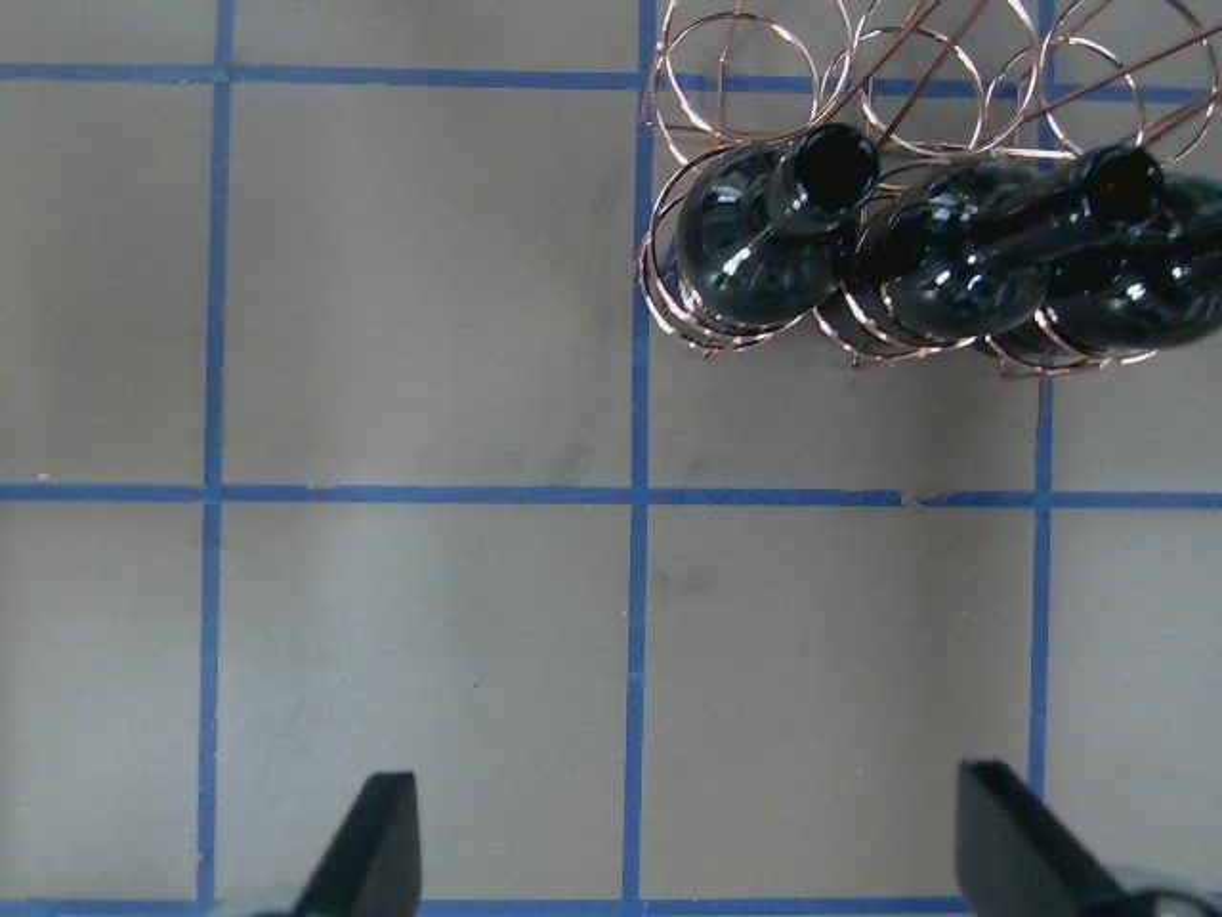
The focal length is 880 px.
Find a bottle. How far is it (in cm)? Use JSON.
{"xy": [791, 211], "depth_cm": 27.2}
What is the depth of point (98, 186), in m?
0.500
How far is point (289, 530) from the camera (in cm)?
50.6
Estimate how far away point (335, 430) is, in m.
0.506
